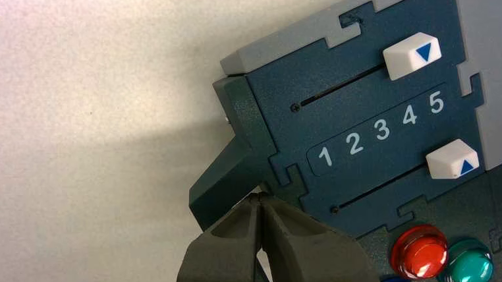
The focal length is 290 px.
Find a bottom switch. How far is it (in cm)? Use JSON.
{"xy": [453, 161], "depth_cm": 12.6}
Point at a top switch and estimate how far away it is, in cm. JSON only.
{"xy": [416, 51], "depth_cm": 10.7}
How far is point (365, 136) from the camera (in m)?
0.130
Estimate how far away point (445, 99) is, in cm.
13.2
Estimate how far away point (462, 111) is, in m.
0.135
